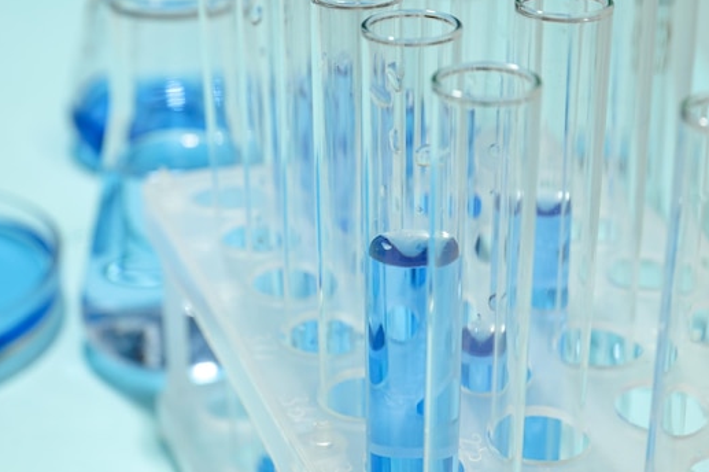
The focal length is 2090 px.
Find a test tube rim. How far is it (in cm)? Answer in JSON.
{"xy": [482, 67], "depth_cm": 30.9}
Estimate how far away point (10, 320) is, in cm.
45.9
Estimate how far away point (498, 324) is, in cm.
33.0
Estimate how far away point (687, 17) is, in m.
0.379
